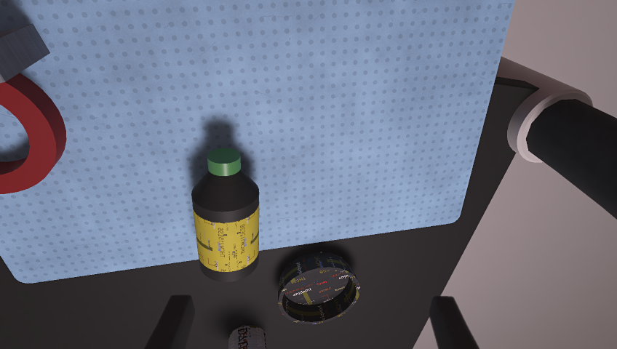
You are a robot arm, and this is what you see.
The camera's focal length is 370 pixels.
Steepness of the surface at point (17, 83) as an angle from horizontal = 90°
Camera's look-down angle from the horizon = 56°
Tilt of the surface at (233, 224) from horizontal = 11°
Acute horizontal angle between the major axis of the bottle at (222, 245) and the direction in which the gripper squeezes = 86°
